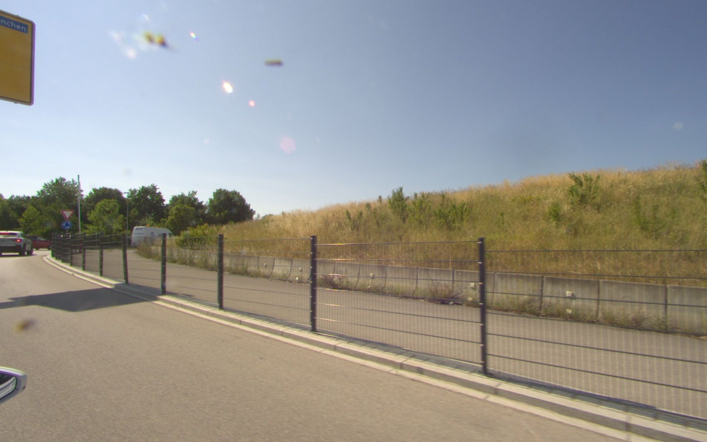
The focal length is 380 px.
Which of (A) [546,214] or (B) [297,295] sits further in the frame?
(A) [546,214]

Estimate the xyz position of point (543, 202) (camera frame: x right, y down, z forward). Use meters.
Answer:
(8.46, -0.80, 16.58)

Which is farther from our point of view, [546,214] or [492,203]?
[492,203]

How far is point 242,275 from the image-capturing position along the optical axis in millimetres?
14324

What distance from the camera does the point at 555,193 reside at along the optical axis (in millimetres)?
17748

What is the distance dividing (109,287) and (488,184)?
2084 centimetres

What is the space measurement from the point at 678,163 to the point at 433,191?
1270cm

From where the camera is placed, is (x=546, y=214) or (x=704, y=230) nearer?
(x=704, y=230)

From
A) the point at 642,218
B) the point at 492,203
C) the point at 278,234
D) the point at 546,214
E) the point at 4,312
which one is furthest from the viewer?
the point at 278,234

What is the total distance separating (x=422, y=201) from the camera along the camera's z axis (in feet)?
64.6

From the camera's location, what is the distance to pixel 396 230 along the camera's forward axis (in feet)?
59.2

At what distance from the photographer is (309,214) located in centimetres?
2611

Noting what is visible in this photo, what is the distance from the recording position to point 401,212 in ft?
64.4

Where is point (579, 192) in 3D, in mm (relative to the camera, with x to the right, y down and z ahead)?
(9143, -1111, 15099)

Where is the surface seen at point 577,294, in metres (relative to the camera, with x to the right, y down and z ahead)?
(4.43, 1.39, 7.35)

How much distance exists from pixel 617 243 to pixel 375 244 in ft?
30.1

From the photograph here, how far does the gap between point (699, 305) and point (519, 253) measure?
603 centimetres

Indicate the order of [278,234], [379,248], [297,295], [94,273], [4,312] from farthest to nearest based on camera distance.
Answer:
[278,234] > [379,248] > [94,273] > [297,295] > [4,312]

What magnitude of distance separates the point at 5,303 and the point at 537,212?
16.4 m

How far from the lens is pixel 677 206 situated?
12679mm

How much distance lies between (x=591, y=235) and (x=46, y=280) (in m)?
17.1

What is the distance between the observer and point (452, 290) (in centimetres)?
896

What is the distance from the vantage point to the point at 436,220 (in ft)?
58.8
